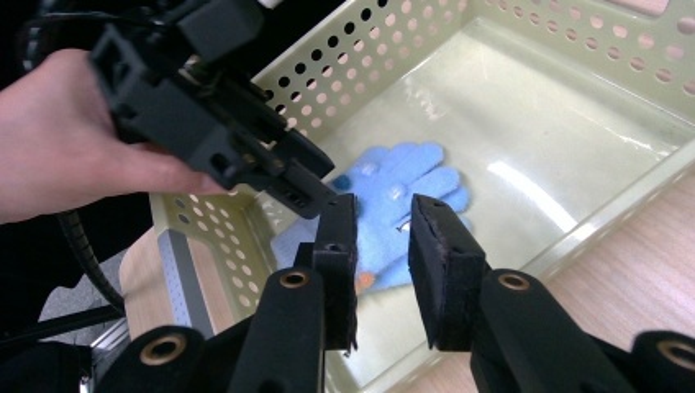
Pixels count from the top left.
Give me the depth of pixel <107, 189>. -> approx. 16.5 centimetres
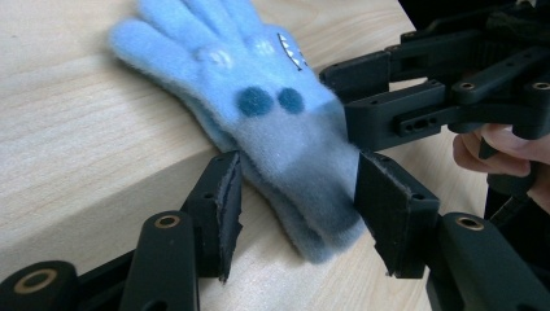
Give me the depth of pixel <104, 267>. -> approx. 6.1 centimetres
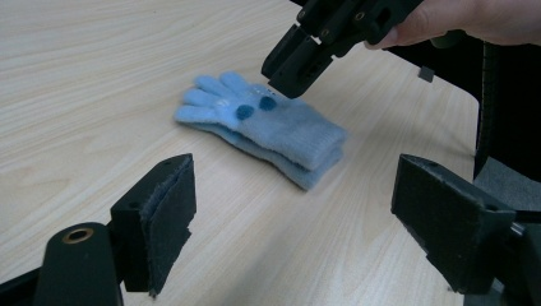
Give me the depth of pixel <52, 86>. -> approx. 21.1 centimetres
